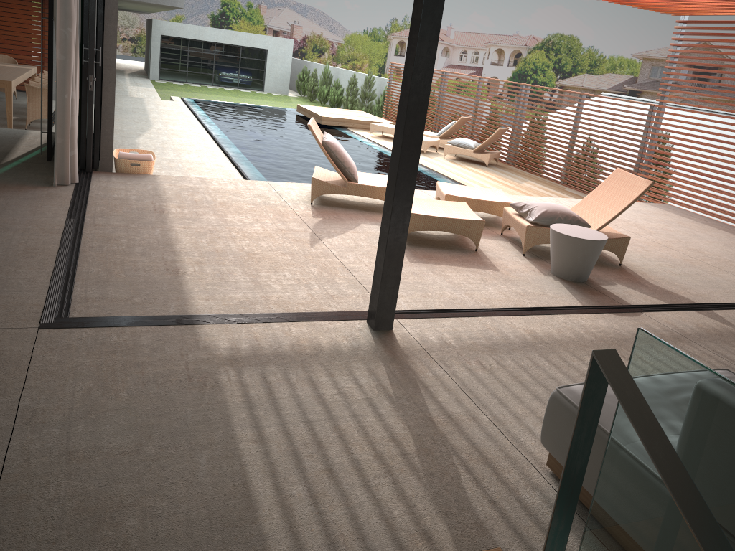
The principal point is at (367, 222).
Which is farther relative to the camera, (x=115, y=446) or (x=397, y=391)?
(x=397, y=391)

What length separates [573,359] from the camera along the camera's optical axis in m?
3.76

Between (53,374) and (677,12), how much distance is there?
9.53 m

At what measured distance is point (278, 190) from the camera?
7.04m

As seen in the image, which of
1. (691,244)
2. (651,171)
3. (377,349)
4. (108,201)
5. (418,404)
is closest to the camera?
(418,404)

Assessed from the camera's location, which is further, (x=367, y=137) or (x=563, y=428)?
(x=367, y=137)

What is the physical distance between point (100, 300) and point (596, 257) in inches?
149

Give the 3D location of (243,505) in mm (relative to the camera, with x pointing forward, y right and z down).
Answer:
(2209, -431, 986)

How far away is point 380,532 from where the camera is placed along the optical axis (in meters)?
2.17

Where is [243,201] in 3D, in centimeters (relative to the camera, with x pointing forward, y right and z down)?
(634, -124, -20)

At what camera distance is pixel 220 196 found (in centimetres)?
641

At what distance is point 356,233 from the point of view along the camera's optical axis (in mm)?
5795

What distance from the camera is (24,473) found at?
7.26 feet

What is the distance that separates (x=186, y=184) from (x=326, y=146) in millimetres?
1555

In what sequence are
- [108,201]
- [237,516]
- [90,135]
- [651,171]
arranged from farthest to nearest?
1. [651,171]
2. [90,135]
3. [108,201]
4. [237,516]

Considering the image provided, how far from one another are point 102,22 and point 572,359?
17.9 ft

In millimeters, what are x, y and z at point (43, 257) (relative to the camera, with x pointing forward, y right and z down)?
(4148, -2119, 233)

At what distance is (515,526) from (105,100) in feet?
19.2

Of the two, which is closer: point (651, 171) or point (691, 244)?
point (691, 244)

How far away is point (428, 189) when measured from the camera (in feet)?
32.5

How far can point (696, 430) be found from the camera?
148 cm

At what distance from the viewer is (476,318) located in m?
4.16

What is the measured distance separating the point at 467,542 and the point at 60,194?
15.8 feet
